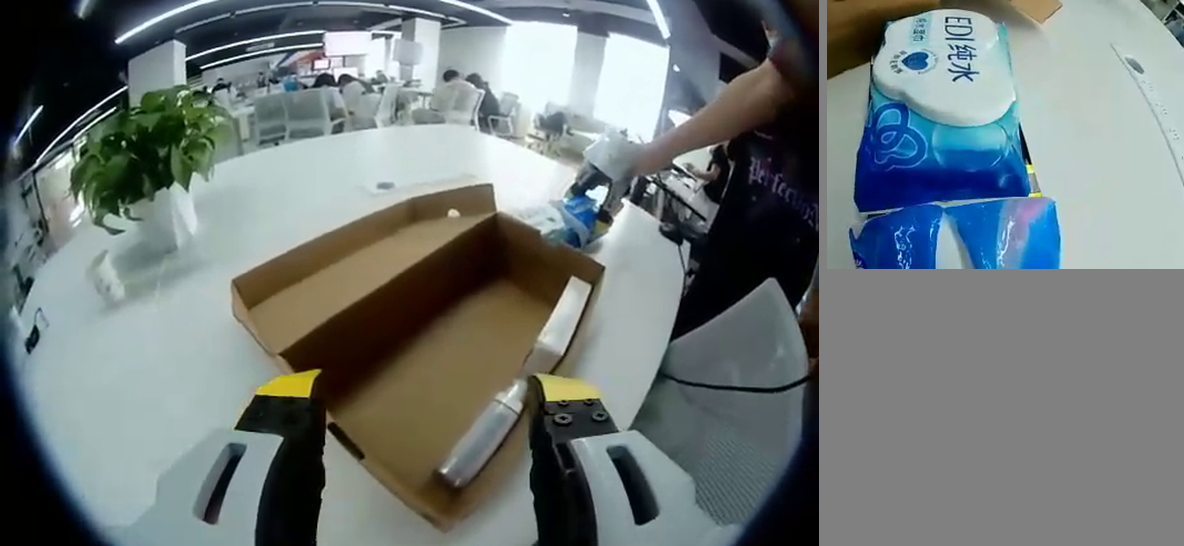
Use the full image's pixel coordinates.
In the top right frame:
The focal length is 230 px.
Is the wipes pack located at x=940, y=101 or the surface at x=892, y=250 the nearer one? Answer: surface at x=892, y=250
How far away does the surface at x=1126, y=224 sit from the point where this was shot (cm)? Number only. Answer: 18.0
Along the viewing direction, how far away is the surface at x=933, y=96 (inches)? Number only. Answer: 4.1
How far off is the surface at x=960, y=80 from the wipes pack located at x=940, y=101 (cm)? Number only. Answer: 1.6
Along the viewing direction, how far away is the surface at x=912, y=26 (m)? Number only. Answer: 0.132
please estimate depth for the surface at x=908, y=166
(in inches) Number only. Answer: 3.8
